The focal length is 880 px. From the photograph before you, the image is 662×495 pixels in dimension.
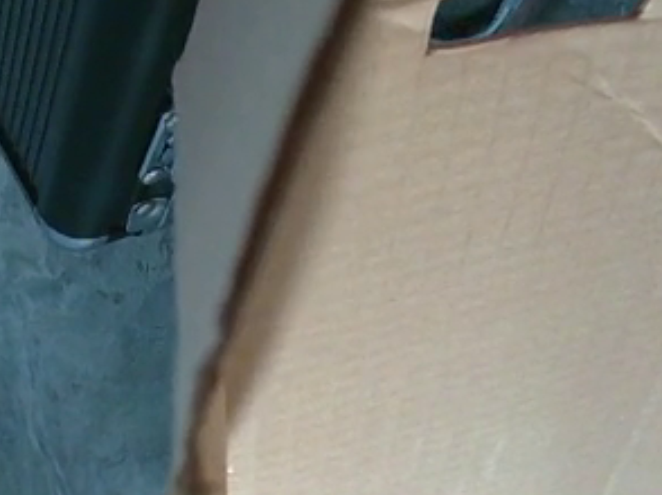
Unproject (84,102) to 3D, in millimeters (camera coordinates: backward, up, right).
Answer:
(-197, 33, -56)

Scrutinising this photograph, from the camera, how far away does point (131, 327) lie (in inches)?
14.42

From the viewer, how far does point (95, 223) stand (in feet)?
0.742

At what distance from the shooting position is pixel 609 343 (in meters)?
0.127

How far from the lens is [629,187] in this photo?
113mm

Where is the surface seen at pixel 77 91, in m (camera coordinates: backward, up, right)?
(-0.197, 0.035, -0.057)

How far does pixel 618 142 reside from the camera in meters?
0.108

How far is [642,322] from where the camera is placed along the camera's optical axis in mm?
127

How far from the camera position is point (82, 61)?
191mm

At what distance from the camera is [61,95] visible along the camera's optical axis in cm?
20.2

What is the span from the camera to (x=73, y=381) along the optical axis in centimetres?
44.1

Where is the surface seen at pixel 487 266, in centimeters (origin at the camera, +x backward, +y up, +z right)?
(-11.2, -0.3, 1.9)
